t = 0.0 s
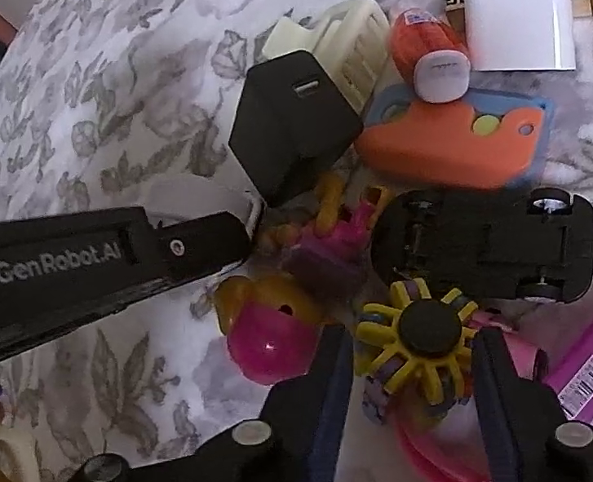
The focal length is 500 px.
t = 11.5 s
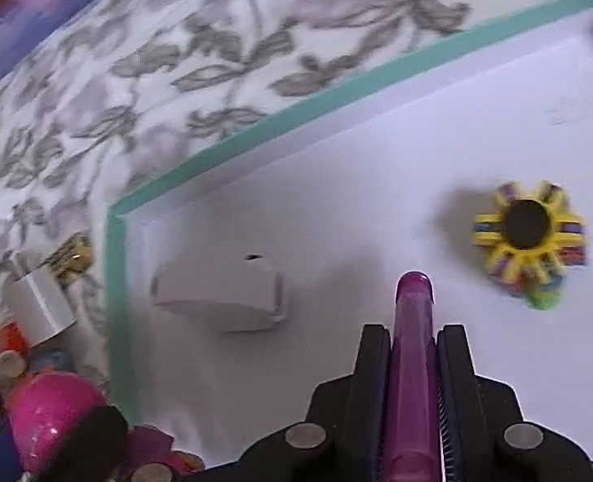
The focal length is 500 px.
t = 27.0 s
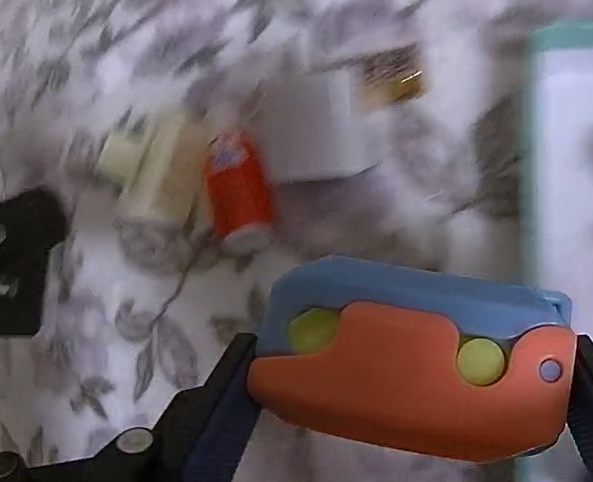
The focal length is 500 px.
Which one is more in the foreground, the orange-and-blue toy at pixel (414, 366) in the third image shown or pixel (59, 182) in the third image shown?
the orange-and-blue toy at pixel (414, 366) in the third image shown
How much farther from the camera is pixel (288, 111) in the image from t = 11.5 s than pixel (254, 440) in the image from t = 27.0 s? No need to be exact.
40 mm
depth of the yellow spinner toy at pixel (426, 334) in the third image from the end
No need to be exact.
129 mm
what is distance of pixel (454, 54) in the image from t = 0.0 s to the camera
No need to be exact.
157 mm
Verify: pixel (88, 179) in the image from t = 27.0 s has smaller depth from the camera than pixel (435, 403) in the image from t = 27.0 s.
no
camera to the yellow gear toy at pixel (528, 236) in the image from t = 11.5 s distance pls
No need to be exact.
150 mm
